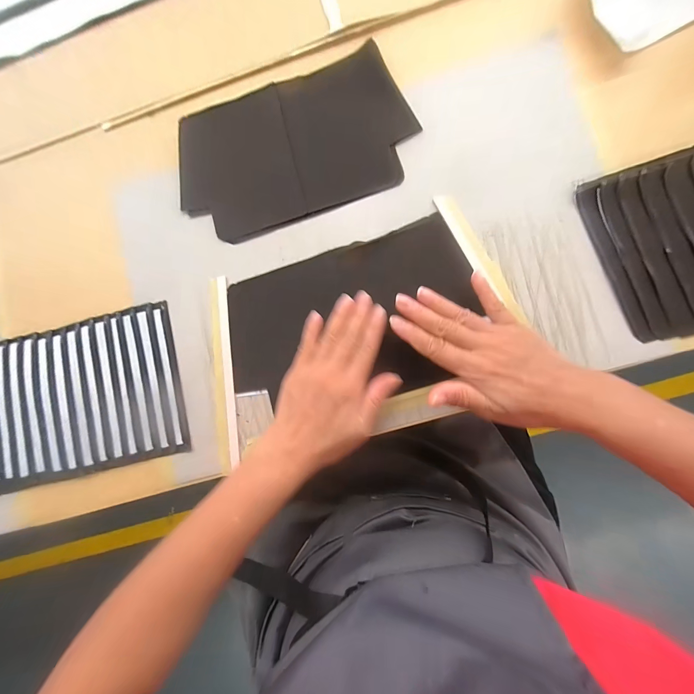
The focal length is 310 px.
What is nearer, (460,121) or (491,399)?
(491,399)

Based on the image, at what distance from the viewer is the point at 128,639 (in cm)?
22.1

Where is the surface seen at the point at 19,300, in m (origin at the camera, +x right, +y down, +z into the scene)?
(-0.417, -0.059, 0.397)

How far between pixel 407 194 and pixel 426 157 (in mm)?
47

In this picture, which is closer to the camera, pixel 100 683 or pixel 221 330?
pixel 100 683

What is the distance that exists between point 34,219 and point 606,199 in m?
0.645

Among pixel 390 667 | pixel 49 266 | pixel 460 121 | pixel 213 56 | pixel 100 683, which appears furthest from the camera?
pixel 213 56

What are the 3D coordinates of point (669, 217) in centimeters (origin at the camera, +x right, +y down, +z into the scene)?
(31.7, -12.7, 30.6)

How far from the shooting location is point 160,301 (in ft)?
1.191

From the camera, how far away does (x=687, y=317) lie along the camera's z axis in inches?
11.67

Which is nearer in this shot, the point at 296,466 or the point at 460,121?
the point at 296,466

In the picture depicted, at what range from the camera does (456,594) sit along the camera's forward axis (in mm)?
230

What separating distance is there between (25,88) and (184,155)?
28.6cm

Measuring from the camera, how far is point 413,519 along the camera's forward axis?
348mm

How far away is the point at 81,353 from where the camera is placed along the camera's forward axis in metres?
0.361

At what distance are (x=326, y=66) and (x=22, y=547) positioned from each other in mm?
2142

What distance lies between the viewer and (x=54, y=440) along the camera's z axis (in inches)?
13.81

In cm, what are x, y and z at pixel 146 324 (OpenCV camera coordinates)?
(-23.1, -2.6, 36.0)

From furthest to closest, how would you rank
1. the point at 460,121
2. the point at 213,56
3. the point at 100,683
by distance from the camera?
the point at 213,56 → the point at 460,121 → the point at 100,683

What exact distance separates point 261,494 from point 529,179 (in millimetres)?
405

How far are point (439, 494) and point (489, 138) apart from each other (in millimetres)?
417

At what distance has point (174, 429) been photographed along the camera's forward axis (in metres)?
0.344

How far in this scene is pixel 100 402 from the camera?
1.156 ft
